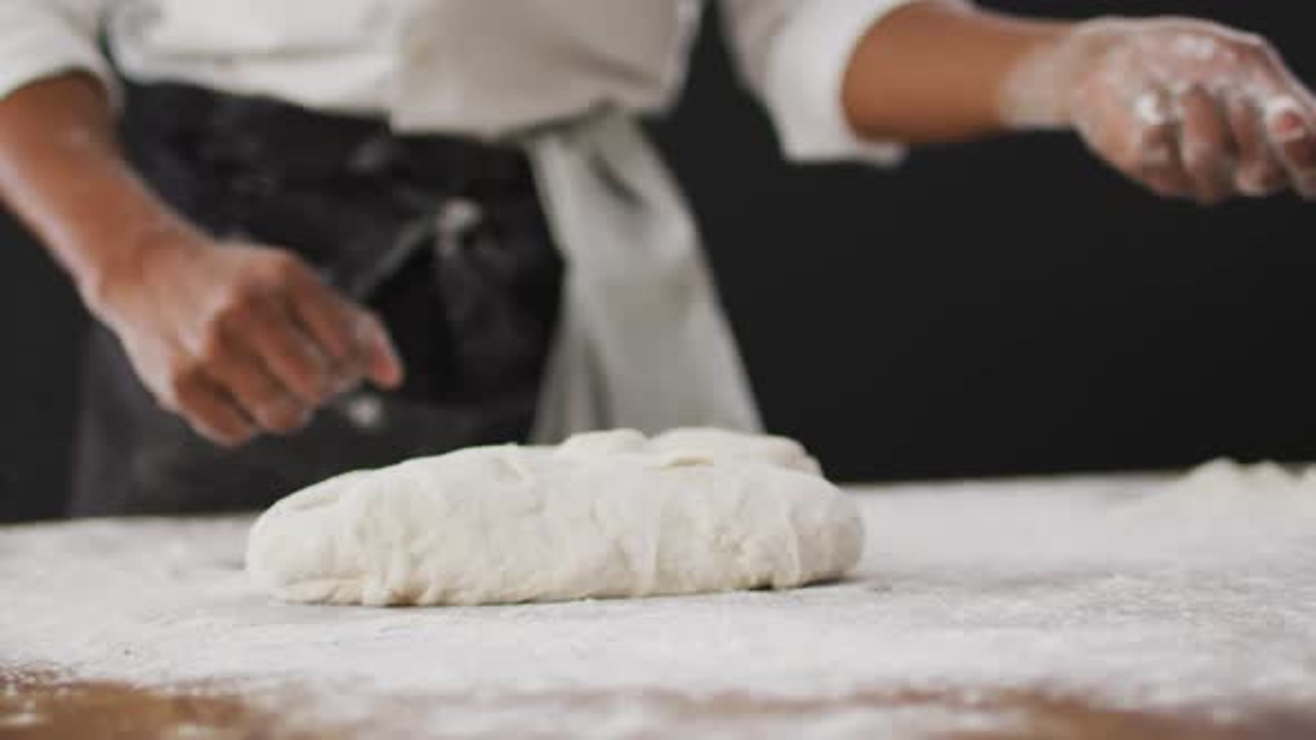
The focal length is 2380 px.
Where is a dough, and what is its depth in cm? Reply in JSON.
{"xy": [565, 524], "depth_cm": 93.6}
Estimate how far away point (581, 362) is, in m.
1.316
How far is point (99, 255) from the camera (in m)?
1.151
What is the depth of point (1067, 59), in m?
1.168
